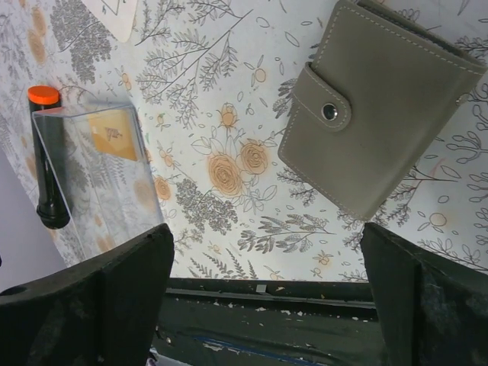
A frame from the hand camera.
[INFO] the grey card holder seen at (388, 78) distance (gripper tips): 9.5cm.
